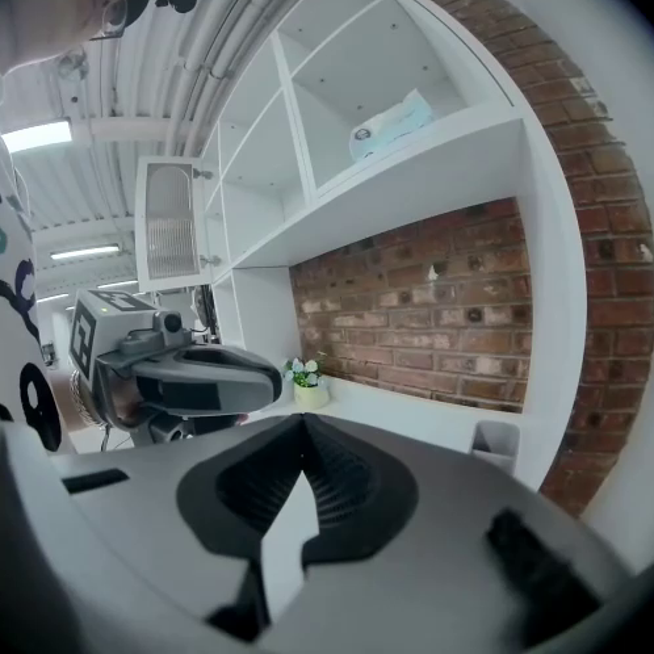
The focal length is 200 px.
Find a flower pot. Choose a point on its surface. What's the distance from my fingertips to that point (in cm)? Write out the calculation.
Where the fingertips would meet: at (290, 410), depth ≈ 10.7 cm
Flower pot: at (309, 398), depth ≈ 63.8 cm
Ahead = object depth − fingertip depth = 63.8 − 10.7 = 53.1 cm
Right of the fingertips ≈ 2.8 cm
Down from the fingertips ≈ 22.0 cm
Straight-line distance = √(ahead² + right² + down²) = √(53.1² + 2.8² + 22.0²) = 57.5 cm
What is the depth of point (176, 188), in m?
0.729
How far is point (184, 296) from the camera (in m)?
2.559
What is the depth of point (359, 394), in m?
0.591
